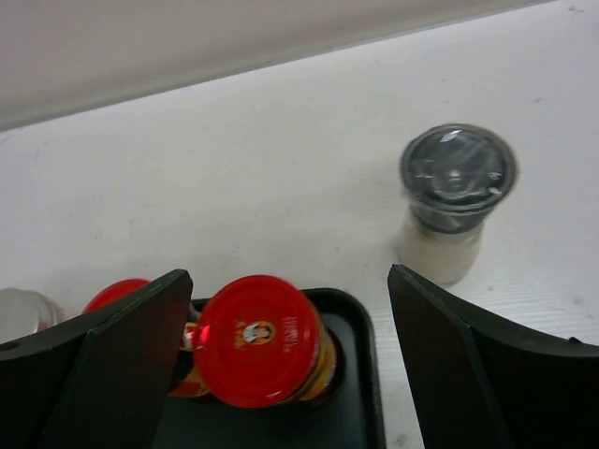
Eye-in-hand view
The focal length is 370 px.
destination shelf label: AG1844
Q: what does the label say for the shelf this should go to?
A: the destination shelf label is AG1844.
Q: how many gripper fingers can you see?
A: two
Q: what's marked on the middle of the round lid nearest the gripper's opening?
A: there's a small yellowish-orange design printed in the middle of it.
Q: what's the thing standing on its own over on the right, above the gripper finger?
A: a small container with a dark, shiny top
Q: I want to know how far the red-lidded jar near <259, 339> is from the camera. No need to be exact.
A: 18 cm.
